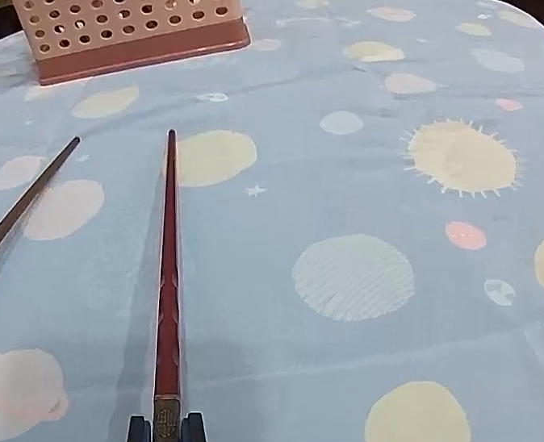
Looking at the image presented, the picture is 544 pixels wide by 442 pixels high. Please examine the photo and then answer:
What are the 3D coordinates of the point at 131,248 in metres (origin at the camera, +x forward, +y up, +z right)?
(0.222, -0.012, -0.063)

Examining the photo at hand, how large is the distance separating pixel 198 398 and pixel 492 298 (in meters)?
0.121

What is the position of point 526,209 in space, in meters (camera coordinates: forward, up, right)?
(0.225, 0.011, 0.127)

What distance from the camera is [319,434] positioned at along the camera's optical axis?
0.149 meters

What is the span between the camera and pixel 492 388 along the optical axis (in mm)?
156

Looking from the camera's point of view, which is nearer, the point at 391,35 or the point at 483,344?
the point at 483,344

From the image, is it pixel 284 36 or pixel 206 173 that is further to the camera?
pixel 284 36

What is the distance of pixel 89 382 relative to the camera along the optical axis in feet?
0.549

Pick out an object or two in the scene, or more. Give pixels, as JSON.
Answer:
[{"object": "dark red chopstick", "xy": [166, 284]}]

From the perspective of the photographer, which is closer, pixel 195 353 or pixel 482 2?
pixel 195 353

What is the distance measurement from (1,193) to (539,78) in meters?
0.389

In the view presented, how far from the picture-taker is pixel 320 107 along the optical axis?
305mm

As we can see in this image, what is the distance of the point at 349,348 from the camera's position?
6.81 inches

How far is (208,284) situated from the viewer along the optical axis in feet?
0.660

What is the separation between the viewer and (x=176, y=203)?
0.229m

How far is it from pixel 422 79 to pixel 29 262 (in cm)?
27.6

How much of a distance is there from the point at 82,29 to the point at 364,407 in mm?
359

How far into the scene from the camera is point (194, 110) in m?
0.314
